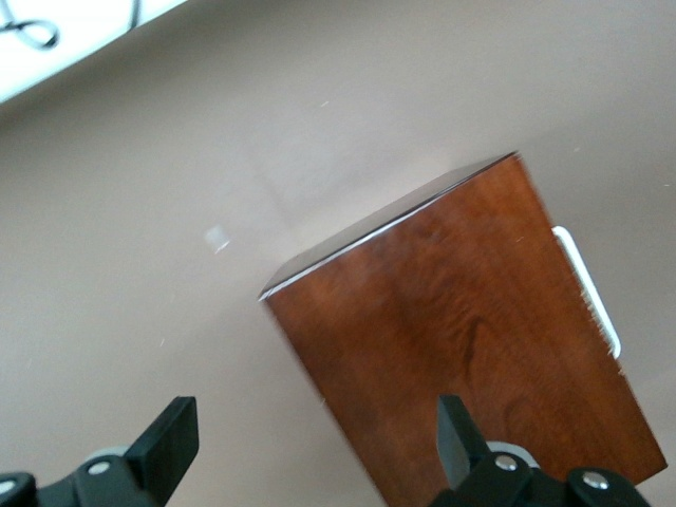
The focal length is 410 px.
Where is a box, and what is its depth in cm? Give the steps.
Position in the image: (466, 339)
Edges: (341, 427), (589, 306)
Apparent size = √((589 − 341)² + (427 − 306)²) = 276 px
True size ≈ 25.2 cm
Distance = focal length × true size / apparent size = 410 × 25.2 / 276 = 37.4 cm
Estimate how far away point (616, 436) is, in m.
0.386
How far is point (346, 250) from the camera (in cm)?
35.6
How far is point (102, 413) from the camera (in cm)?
57.5
